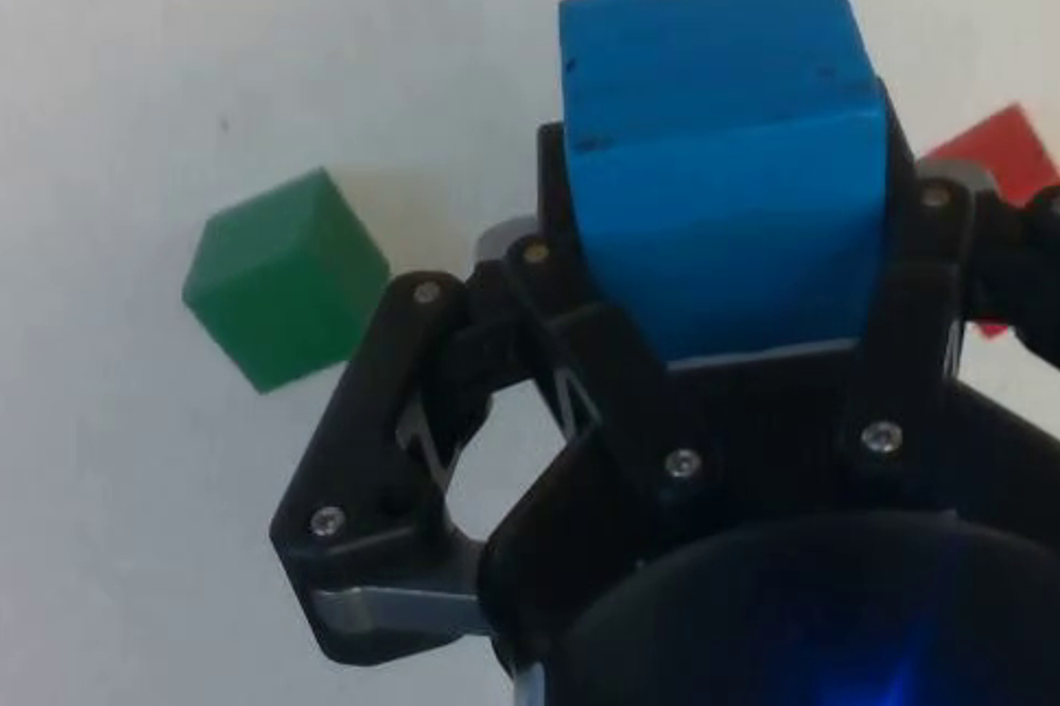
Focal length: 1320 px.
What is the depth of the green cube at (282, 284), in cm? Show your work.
True span ≈ 6.7 cm
Opposite edges: (211, 333), (363, 230)
Span in pixels = √((363 − 211)² + (333 − 230)²) = 184 px
Distance = focal length × true span ÷ span in pixels = 1320 × 6.7 ÷ 184 = 48.1 cm
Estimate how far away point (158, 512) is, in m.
0.586
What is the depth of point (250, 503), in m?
0.583
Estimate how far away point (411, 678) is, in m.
0.660
